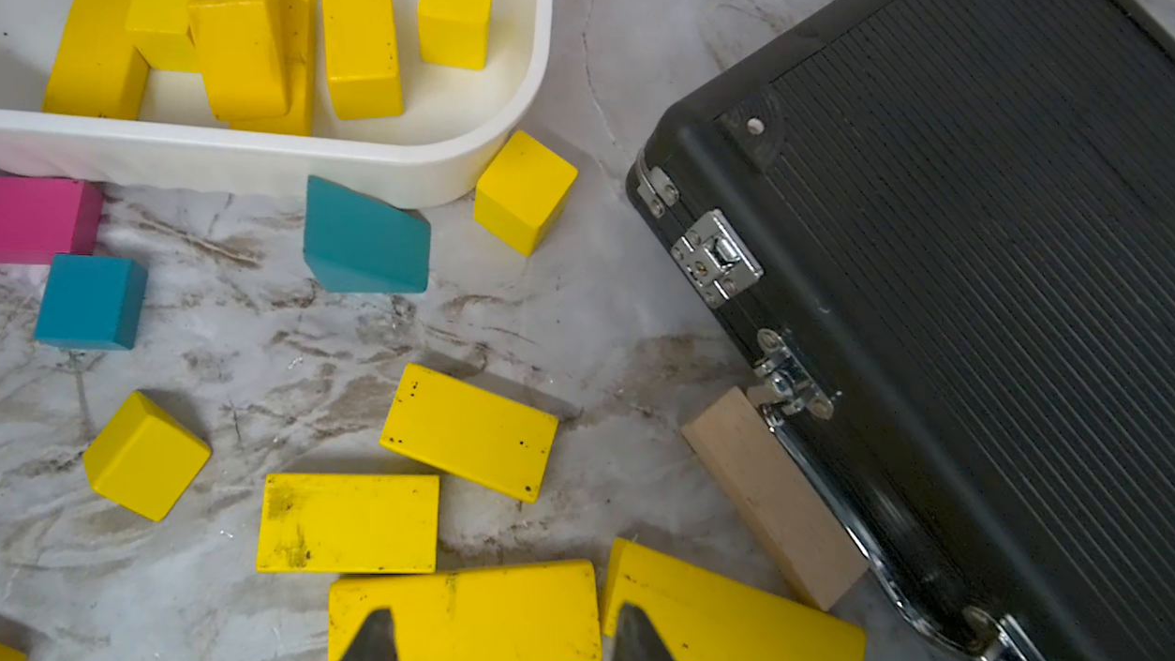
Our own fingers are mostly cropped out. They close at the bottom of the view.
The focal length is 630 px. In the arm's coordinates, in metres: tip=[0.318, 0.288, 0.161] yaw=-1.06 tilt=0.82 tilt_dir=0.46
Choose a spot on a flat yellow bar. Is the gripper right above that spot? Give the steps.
Flat yellow bar: at (467, 616)
Going straight down, the gripper lands at: (486, 584)
Gap right in the image ≈ -0.007 m
Gap up in the image ≈ -0.010 m
Image right, in the arm's axes = (cos(yaw), sin(yaw)) = (cos(-1.06), sin(-1.06)) = (0.489, -0.872)
Image up, in the arm's axes = (-sin(yaw), cos(yaw)) = (0.872, 0.489)
Move = gap right × image right + gap up × image up = -0.007 × (0.489, -0.872) + (-0.010) × (0.872, 0.489) = (-0.012, 0.001) m
Goal = tip + move = (0.318, 0.288) + (-0.012, 0.001) = (0.306, 0.289) m
Length of the move = √((-0.012)² + 0.001²) = 0.012 m
Lined up (within 0.02 m)? 0.012 < 0.02, so yes
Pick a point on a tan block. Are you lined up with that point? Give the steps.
Tan block: at (769, 494)
Going straight down, the gripper lands at: (486, 584)
Gap right in the image ≈ 0.104 m
Gap up in the image ≈ 0.029 m
Image right, in the arm's axes = (cos(yaw), sin(yaw)) = (cos(-1.06), sin(-1.06)) = (0.489, -0.872)
Image up, in the arm's axes = (-sin(yaw), cos(yaw)) = (0.872, 0.489)
Move = gap right × image right + gap up × image up = 0.104 × (0.489, -0.872) + 0.029 × (0.872, 0.489) = (0.076, -0.077) m
Goal = tip + move = (0.318, 0.288) + (0.076, -0.077) = (0.394, 0.211) m
Length of the move = √(0.076² + (-0.077)²) = 0.108 m
Lined up (within 0.02 m)? 0.108 ≥ 0.02, so no
